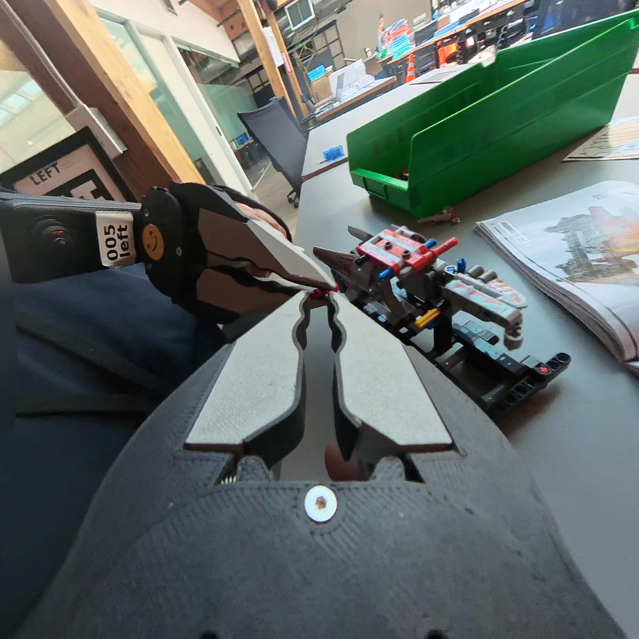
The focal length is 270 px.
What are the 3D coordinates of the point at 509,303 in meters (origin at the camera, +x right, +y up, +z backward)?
(0.092, 0.008, -0.130)

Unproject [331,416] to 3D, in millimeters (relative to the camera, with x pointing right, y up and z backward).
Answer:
(9, -74, -203)

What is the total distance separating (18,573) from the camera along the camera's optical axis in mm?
141

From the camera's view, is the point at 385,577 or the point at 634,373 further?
the point at 634,373

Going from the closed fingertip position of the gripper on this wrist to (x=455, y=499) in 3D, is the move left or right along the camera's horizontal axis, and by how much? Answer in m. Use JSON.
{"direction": "right", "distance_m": 0.028}

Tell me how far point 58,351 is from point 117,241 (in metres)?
0.10

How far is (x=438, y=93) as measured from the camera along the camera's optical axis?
0.44 metres

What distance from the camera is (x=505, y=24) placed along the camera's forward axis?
2.36m

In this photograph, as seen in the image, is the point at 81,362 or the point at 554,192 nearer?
the point at 81,362

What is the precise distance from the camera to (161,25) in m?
3.84

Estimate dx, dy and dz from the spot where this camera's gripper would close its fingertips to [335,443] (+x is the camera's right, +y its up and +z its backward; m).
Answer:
(0.012, -0.100, -0.033)

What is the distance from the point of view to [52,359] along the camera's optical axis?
19.7cm

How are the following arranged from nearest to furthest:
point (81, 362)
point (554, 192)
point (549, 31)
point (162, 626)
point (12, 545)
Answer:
point (162, 626), point (12, 545), point (81, 362), point (554, 192), point (549, 31)

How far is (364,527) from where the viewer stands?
47mm

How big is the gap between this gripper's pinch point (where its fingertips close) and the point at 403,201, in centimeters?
25.8

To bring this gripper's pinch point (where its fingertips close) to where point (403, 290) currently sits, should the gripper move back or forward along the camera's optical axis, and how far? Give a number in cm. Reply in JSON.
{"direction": "forward", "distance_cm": 6.8}

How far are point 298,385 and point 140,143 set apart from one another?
1000 millimetres

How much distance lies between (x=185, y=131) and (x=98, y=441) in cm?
496.5

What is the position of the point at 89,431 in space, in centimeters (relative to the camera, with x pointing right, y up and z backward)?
(-16.4, -8.0, -19.1)

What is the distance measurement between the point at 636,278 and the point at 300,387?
222 mm

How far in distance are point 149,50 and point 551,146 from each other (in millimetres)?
5008

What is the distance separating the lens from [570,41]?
345 mm

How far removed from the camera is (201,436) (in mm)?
65

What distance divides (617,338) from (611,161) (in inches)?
10.62

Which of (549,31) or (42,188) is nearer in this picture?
(42,188)

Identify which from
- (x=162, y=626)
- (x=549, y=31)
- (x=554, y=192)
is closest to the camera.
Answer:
(x=162, y=626)

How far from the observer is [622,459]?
0.13 metres
